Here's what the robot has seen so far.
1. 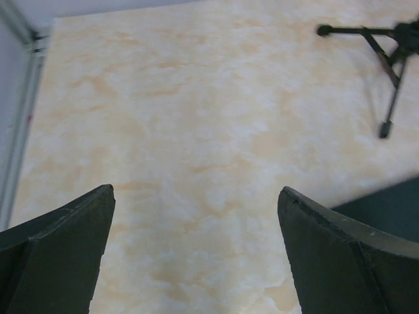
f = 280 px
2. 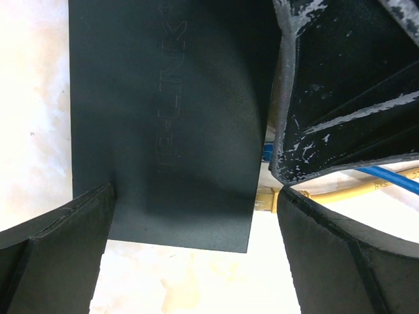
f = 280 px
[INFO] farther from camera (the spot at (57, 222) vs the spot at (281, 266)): the spot at (281, 266)
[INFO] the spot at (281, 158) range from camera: 0.125 meters
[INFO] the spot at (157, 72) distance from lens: 0.135 meters
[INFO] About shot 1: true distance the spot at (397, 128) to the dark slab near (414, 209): 0.115 meters
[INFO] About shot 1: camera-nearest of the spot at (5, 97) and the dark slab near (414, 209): the dark slab near (414, 209)
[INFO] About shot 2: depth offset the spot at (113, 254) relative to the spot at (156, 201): 0.038 meters
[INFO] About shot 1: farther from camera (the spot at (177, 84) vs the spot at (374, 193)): the spot at (177, 84)
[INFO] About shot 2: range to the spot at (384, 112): 0.094 meters
